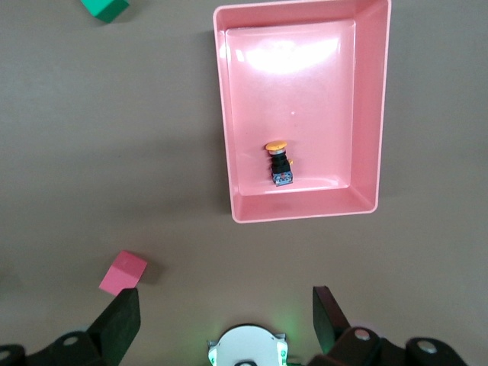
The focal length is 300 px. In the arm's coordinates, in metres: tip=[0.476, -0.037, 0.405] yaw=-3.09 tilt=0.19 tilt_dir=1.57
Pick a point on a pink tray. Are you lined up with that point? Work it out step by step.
Pink tray: pixel (302, 64)
Spot straight below the gripper: (239, 149)
Gap right in the image ≈ 0.109 m
Gap up in the image ≈ 0.149 m
Image right, in the arm's axes = (cos(yaw), sin(yaw)) = (cos(-3.09), sin(-3.09)) = (-0.999, -0.052)
Image up, in the arm's axes = (-sin(yaw), cos(yaw)) = (0.052, -0.999)
Move = gap right · image right + gap up · image up = 0.109 · (-0.999, -0.052) + 0.149 · (0.052, -0.999) = (-0.101, -0.155) m
New position = tip + move = (0.476, -0.037) + (-0.101, -0.155) = (0.375, -0.192) m
Length of the move = √((-0.101)² + (-0.155)²) = 0.185 m
Lined up (within 0.02 m)? 0.185 ≥ 0.02, so no
